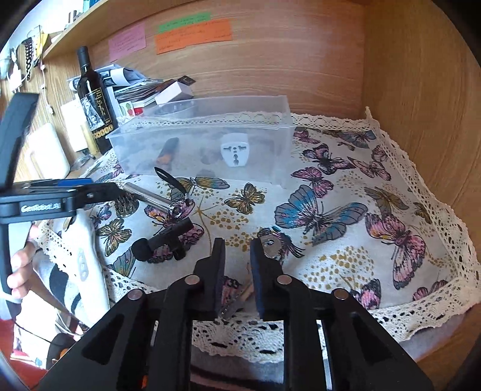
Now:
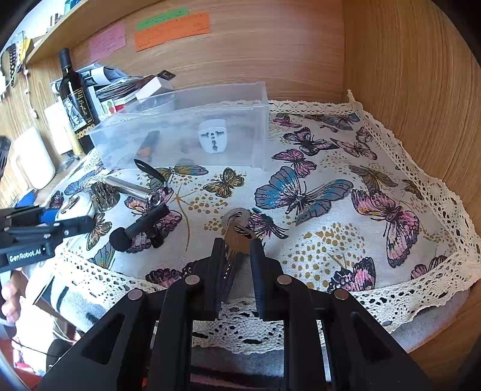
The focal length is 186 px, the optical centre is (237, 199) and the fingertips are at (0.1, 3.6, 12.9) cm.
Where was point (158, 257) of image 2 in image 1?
[180, 269]
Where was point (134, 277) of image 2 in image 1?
[156, 287]
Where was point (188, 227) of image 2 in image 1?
[210, 242]
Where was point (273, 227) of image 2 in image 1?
[291, 247]
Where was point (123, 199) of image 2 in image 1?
[142, 207]
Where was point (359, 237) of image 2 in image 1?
[369, 260]
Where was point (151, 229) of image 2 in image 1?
[174, 241]
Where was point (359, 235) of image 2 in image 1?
[369, 258]
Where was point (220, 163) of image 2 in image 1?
[241, 178]
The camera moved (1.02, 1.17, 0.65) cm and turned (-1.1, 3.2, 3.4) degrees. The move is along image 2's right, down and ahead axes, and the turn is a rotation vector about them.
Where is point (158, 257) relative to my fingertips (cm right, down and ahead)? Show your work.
Same point in image 1: (180, 269)
Lens distortion: too large to triangulate
Estimated depth ≈ 12.4 cm
Right of the camera ≈ -5.9 cm
Down from the camera ≈ 4.3 cm
From the fingertips = (right, down, depth) - fingertips = (-5.9, 4.3, 12.4) - (0.1, 3.6, 12.9) = (-6.0, 0.7, -0.5) cm
If I closed now, would that point be between the fingertips? no
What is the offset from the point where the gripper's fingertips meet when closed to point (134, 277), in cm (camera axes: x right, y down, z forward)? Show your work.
Same point in image 1: (156, 287)
Lens distortion: too large to triangulate
Estimated depth ≈ 11.1 cm
Right of the camera ≈ -7.4 cm
Down from the camera ≈ 5.7 cm
From the fingertips = (right, down, depth) - fingertips = (-7.4, 5.7, 11.1) - (0.1, 3.6, 12.9) = (-7.5, 2.1, -1.8) cm
If I closed now, would that point be between the fingertips? no
